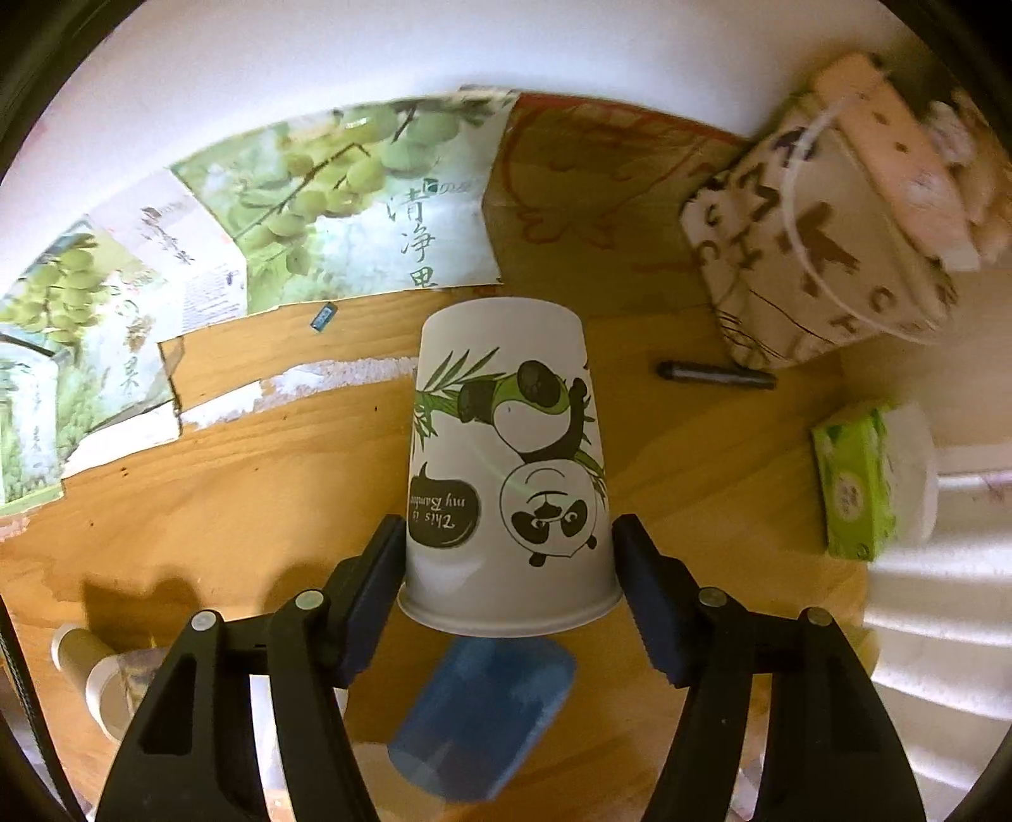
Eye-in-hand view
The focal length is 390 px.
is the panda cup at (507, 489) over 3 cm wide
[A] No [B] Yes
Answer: B
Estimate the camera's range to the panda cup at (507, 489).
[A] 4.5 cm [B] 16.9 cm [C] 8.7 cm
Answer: C
